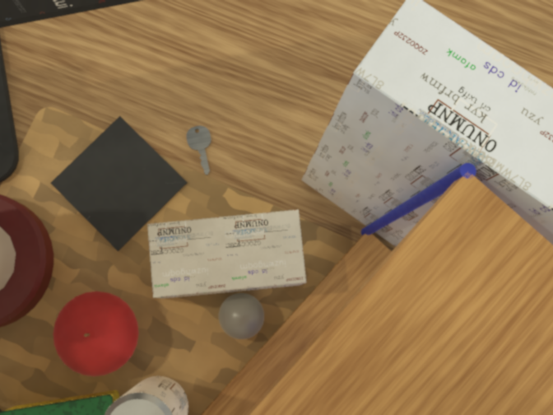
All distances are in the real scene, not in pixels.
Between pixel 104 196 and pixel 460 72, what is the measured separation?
0.38 metres

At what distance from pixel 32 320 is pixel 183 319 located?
13.5 cm

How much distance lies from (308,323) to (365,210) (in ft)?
0.37

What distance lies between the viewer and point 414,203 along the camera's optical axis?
1.532 ft

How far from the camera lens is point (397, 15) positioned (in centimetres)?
36.9

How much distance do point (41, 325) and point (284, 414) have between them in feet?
1.19

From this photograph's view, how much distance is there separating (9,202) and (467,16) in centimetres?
45.6

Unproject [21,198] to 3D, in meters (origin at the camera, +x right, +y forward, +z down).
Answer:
(-0.233, 0.654, -0.008)

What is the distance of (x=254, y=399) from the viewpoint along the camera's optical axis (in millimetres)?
625

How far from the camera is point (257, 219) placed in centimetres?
58.8

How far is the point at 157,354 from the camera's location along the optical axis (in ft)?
2.10

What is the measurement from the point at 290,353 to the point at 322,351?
28.6 cm

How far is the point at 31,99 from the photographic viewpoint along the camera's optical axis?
0.67 metres

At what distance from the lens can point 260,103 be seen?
26.67 inches

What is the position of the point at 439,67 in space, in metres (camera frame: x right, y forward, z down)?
(0.081, 0.367, -0.070)

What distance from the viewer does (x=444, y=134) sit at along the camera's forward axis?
362 millimetres

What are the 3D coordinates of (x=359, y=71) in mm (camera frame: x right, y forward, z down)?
(41, 364, -68)

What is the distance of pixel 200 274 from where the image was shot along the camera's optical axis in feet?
1.90
